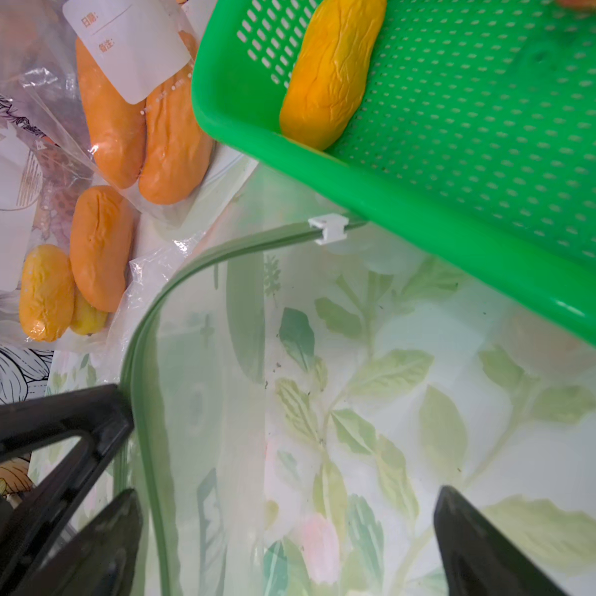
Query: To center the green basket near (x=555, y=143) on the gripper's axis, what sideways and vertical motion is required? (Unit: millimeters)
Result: right by 142 / up by 83
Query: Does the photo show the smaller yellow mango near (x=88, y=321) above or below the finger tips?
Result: above
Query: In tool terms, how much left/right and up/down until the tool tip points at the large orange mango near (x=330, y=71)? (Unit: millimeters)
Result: right by 28 / up by 123
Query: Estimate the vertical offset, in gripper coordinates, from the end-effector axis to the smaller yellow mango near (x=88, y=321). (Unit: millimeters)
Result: down by 112
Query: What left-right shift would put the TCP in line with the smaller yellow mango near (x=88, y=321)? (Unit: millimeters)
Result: left by 255
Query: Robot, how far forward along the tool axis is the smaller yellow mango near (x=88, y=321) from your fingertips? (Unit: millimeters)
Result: 311
